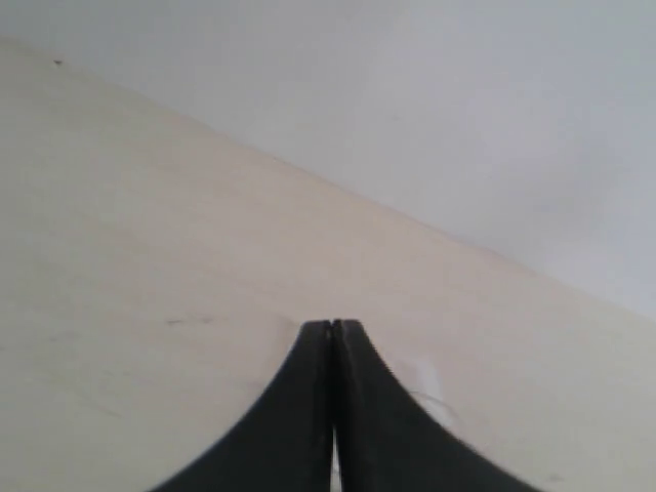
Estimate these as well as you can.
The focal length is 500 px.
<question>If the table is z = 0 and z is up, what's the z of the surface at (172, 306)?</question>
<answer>0.0 cm</answer>
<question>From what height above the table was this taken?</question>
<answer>27.6 cm</answer>
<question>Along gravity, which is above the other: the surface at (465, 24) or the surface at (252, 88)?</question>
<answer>the surface at (465, 24)</answer>
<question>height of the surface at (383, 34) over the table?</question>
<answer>20.8 cm</answer>
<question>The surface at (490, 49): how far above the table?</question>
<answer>24.6 cm</answer>
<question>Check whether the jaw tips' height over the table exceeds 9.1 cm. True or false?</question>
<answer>true</answer>
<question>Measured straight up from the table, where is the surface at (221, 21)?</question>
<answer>13.8 cm</answer>
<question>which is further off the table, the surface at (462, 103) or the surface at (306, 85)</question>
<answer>the surface at (462, 103)</answer>
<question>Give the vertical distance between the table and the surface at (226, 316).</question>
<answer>0.0 cm</answer>
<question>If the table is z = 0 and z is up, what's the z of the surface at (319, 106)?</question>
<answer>9.4 cm</answer>
